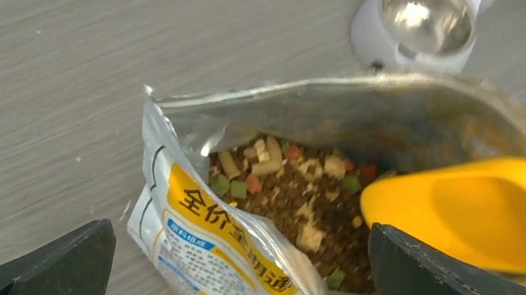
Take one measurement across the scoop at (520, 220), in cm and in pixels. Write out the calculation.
Real size ≈ 5.6 cm
Endpoints: (520, 159), (520, 273)
Apparent size = 273 − 159 = 114 px
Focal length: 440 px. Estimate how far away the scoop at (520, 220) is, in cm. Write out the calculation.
Depth = focal length × real size / apparent size = 440 × 5.6 / 114 = 21.6 cm
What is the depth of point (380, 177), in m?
0.39
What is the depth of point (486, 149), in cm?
24.0
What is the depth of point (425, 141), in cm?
29.3
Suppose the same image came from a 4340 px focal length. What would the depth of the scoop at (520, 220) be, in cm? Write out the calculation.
Depth = focal length × real size / apparent size = 4340 × 5.6 / 114 = 213.2 cm
